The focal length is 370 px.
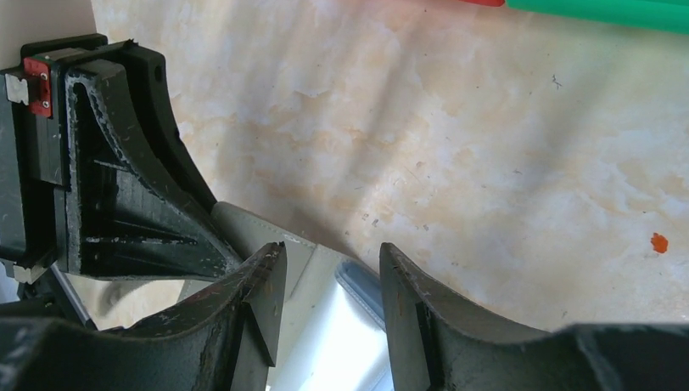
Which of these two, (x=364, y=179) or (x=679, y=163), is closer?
(x=679, y=163)

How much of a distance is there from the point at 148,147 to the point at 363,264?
0.399 ft

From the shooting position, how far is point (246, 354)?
0.086 meters

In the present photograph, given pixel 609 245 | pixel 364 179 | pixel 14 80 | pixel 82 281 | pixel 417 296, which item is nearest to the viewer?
pixel 417 296

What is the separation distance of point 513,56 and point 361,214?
0.107 m

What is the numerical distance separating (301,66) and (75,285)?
1.205 feet

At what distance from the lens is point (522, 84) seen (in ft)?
0.534

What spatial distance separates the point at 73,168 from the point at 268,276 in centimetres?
9.8

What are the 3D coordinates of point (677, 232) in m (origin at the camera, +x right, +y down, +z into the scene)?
(0.122, 0.013, 0.134)

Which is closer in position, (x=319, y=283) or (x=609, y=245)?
(x=609, y=245)

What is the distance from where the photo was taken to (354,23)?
0.690 ft

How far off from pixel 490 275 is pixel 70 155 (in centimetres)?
18.4

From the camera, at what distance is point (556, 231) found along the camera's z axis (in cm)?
15.5

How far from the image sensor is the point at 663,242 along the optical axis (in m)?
0.136

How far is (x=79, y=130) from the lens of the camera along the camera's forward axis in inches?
5.39

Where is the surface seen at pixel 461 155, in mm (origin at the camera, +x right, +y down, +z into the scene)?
(56, -19, 177)

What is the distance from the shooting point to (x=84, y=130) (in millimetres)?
139

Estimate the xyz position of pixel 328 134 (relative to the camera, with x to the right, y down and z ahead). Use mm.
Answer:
(-9, -36, 218)

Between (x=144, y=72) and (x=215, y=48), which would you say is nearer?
(x=144, y=72)

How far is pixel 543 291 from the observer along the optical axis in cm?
15.6

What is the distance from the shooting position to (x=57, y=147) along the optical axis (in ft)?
0.452

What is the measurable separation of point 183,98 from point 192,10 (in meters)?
0.070

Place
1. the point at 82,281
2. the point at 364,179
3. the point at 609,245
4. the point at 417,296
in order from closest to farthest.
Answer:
the point at 417,296, the point at 609,245, the point at 364,179, the point at 82,281
